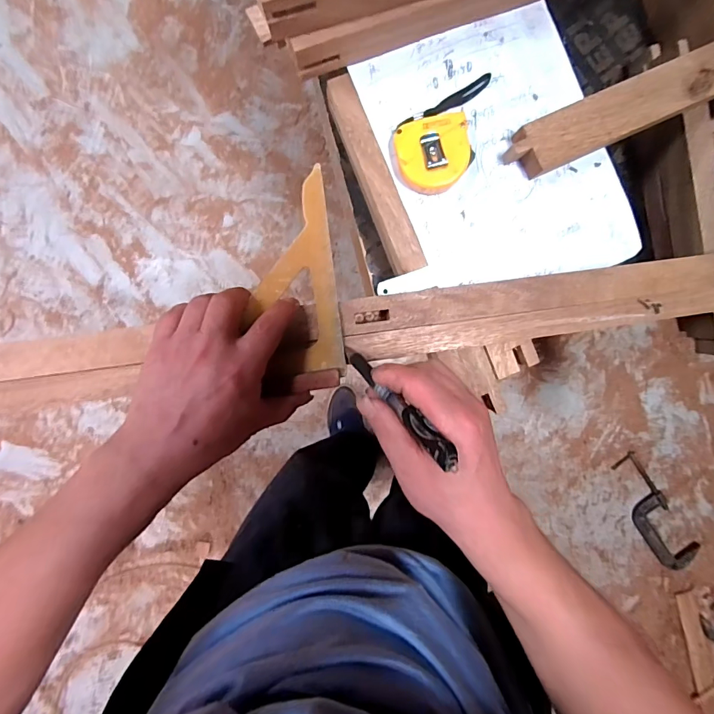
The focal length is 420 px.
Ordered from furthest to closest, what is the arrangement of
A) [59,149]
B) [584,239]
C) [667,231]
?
1. [59,149]
2. [667,231]
3. [584,239]

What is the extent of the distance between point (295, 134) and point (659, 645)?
5.914ft

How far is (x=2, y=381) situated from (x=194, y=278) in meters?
0.909

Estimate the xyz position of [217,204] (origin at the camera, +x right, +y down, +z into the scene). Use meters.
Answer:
(-0.388, -0.441, 1.174)

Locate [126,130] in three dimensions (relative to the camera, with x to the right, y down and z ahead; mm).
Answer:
(-624, -631, 1136)

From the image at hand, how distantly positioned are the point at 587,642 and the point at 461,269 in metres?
0.296

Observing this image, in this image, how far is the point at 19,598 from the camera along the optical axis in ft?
0.856

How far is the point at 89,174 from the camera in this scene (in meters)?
1.158

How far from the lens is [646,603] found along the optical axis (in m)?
1.248

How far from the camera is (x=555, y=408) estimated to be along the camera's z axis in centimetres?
122.8

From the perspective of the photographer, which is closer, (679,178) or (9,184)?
(679,178)

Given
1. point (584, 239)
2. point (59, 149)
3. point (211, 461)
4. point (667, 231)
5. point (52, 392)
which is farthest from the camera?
point (59, 149)

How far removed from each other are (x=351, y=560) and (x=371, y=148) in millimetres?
394

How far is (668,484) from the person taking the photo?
48.22 inches

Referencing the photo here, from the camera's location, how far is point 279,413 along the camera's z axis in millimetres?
339

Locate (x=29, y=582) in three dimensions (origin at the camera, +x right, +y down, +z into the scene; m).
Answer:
(-0.179, 0.121, 0.262)

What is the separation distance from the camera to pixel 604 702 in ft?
0.865

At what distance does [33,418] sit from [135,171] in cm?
73.8

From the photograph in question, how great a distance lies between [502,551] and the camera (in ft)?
0.922

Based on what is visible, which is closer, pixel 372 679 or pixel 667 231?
pixel 372 679

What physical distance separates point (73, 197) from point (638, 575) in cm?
192.2

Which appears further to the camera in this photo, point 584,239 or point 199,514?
point 199,514

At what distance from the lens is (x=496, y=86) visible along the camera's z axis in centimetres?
37.8
